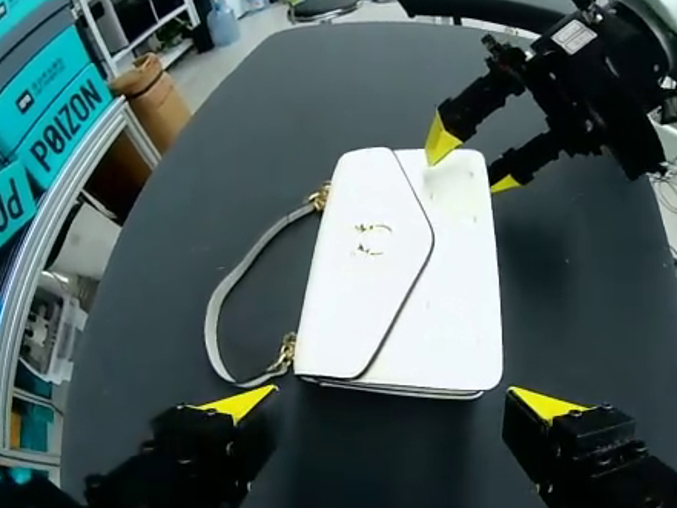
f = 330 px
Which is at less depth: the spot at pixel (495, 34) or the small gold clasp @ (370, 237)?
The small gold clasp @ (370, 237)
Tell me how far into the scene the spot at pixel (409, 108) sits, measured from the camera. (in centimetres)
38.5 centimetres
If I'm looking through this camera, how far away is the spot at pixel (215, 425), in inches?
2.9 inches
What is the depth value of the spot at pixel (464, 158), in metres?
0.255 metres
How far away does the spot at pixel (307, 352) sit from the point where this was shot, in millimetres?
199 millimetres
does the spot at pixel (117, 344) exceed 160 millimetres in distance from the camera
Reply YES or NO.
YES
